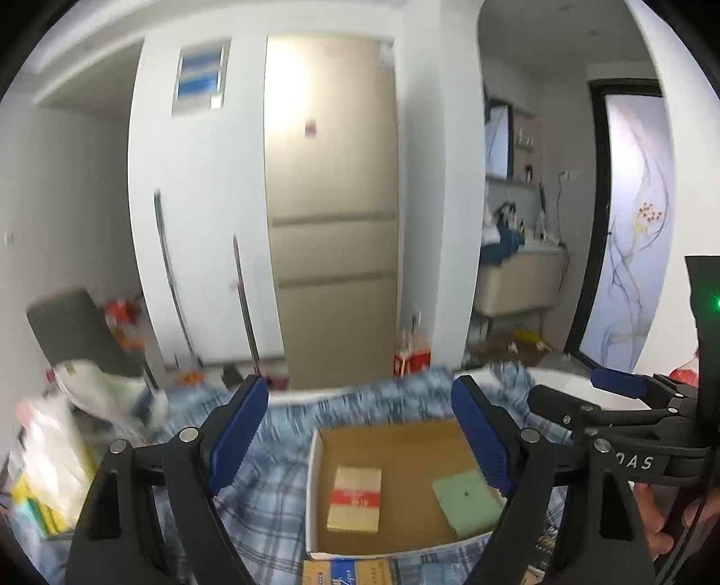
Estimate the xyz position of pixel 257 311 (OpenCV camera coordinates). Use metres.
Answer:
(-0.618, 0.045, 1.590)

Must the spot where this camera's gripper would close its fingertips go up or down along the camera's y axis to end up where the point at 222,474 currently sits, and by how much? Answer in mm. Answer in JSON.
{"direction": "down", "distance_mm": 21}

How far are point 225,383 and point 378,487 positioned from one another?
152.5 cm

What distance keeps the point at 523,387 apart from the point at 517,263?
1.163 metres

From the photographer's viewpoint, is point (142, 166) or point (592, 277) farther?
point (592, 277)

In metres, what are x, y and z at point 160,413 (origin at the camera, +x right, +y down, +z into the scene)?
(-0.362, 0.200, 0.377)

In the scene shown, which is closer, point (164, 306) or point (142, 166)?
point (142, 166)

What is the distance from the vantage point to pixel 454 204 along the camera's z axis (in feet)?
3.907

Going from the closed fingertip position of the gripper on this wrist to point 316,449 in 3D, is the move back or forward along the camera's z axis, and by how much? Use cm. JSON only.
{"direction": "forward", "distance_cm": 18.7}

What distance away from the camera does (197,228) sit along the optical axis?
132.0 cm

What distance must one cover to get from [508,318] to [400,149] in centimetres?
160.3

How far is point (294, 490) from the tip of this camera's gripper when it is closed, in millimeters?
258

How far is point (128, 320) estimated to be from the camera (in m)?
2.027

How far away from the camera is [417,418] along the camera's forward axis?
0.408 m

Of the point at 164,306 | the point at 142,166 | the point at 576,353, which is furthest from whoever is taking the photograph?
the point at 576,353

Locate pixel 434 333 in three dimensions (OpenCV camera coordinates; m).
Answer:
(0.404, 0.160, 1.454)

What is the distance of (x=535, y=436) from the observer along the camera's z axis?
73 mm

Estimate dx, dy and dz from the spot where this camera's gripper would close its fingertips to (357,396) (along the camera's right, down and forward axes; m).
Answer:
(-0.004, 0.123, 0.325)

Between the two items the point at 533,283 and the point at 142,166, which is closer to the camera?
the point at 142,166

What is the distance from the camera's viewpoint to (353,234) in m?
1.060

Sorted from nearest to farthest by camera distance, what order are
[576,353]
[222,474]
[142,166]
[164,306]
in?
[222,474] → [142,166] → [164,306] → [576,353]

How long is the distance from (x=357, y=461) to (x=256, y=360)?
1.179 metres

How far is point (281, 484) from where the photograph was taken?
0.287 m

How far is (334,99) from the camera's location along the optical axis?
2.720 ft

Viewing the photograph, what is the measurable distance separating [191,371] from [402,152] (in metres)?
1.925

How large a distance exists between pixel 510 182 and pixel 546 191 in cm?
38.7

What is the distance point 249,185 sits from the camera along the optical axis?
1311mm
